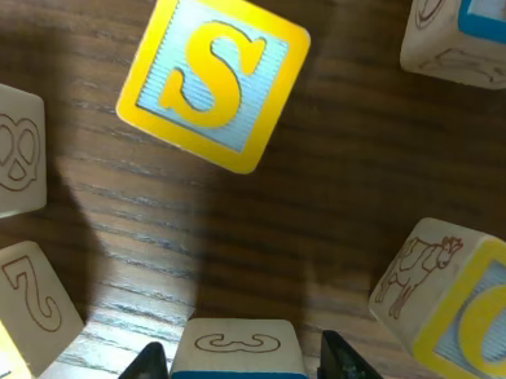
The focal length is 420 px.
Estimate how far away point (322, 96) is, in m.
0.110
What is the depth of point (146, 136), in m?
0.112
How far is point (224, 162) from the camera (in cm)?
8.3
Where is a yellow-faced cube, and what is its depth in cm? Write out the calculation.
Location: (219, 58)
Endpoints: (141, 43), (282, 105)
Size in pixels = sqrt((282 - 141)**2 + (105 - 43)**2) = 154 px
Actual size ~ 2.9 cm
Depth = focal length * actual size / size in pixels = 420 * 2.9 / 154 = 7.9 cm
